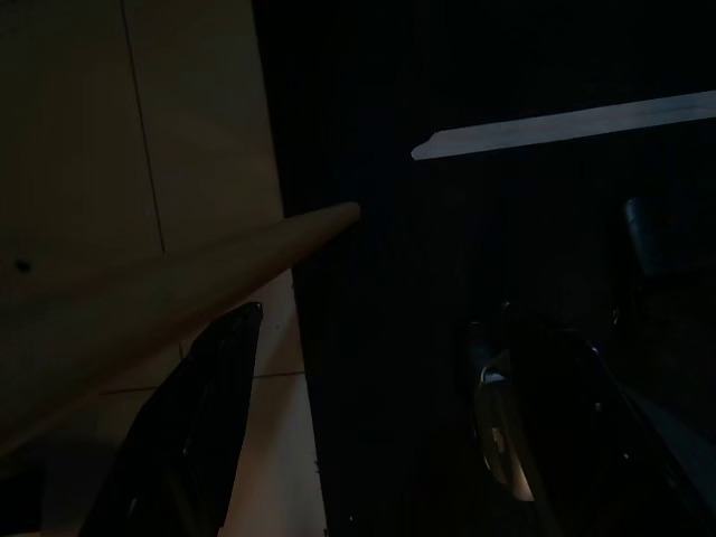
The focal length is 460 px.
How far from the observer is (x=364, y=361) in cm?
62.5

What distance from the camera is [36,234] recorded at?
2.666 feet

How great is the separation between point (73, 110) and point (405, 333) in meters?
0.703

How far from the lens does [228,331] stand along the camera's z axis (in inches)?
3.58

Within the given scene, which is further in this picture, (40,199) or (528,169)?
(40,199)

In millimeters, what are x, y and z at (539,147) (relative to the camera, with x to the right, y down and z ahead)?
(232, -160, 589)

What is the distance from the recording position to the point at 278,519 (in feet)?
2.165

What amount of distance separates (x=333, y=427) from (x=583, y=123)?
52.4 centimetres

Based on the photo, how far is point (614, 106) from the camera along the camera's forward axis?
573mm

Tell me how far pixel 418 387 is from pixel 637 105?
0.459 metres

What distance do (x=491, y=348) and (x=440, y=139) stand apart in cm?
28.0

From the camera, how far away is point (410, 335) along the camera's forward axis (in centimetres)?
61.6

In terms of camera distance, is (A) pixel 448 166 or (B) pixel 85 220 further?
(B) pixel 85 220

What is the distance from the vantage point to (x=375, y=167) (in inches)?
23.85

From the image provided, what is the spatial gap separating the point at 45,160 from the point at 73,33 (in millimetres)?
229

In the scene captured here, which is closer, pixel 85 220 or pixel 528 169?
pixel 528 169

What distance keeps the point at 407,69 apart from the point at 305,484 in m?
0.592

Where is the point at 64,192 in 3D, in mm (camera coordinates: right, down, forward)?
(-530, -138, 807)

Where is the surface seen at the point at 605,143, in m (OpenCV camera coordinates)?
(0.312, -0.162, 0.577)

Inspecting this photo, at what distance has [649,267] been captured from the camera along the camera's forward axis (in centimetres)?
56.6

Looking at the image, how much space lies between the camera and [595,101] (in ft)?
1.885
